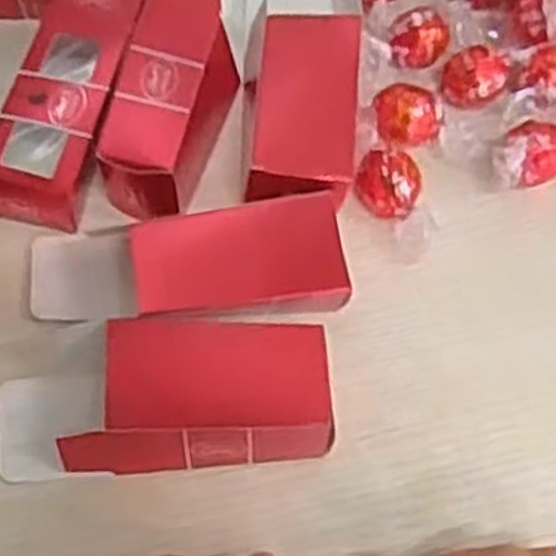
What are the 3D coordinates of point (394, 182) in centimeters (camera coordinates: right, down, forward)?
(5.2, -4.3, 43.7)

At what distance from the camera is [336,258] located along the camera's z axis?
41.1 cm

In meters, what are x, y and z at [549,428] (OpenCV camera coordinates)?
(0.118, 0.066, 0.419)

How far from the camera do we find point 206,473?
1.289 ft

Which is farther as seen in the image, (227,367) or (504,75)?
(504,75)

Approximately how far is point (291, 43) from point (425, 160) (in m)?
0.08

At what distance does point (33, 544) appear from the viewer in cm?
37.9

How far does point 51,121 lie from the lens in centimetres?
42.4

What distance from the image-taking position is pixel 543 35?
1.537 feet

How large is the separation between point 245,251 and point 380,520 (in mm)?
128

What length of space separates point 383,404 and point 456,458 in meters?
0.04

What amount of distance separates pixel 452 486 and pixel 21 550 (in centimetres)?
18.2

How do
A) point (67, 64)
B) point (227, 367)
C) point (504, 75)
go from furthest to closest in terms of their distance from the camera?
point (504, 75)
point (67, 64)
point (227, 367)

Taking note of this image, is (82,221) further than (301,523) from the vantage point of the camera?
Yes

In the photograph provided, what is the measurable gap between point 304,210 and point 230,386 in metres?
0.09

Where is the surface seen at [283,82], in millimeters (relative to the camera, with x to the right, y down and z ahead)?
(2, -90, 449)

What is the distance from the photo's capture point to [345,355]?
1.397ft

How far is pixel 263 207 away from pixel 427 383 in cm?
10.6

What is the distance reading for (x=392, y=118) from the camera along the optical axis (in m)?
0.46

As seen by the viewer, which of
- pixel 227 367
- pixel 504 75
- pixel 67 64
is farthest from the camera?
pixel 504 75

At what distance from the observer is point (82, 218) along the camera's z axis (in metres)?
0.44

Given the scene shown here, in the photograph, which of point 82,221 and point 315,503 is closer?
point 315,503

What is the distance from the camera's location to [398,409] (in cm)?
41.5
